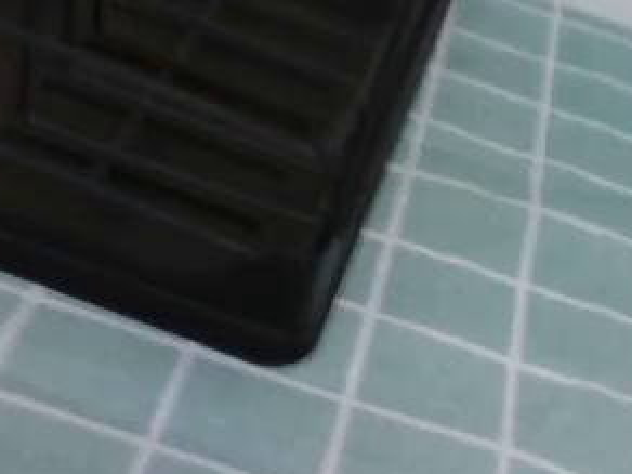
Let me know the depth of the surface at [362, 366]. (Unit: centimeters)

37.1 centimeters.

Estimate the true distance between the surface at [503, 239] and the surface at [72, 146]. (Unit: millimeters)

143 millimeters.

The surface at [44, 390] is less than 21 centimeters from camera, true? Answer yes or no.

No.

